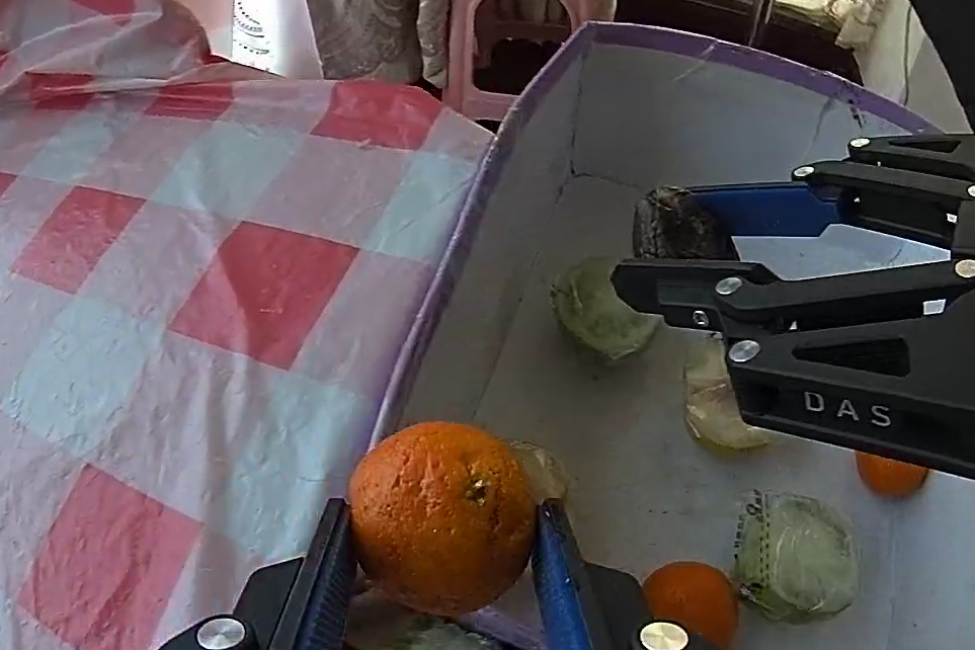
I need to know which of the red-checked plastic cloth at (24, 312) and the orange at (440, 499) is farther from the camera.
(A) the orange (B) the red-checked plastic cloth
(B)
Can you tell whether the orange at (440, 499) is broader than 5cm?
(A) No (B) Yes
(A)
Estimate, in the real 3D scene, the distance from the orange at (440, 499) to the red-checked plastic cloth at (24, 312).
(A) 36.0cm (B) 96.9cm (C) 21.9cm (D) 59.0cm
(C)
